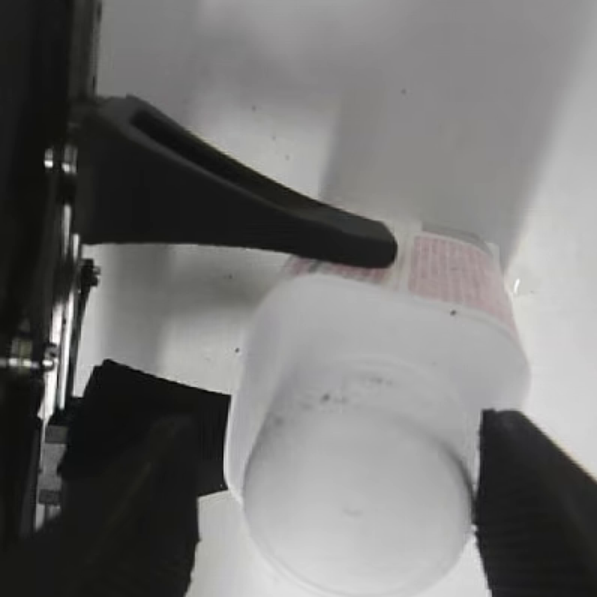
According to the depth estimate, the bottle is 13 centimetres from the camera.
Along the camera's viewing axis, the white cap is 12 centimetres out.
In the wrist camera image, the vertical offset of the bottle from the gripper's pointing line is 1 centimetre up.
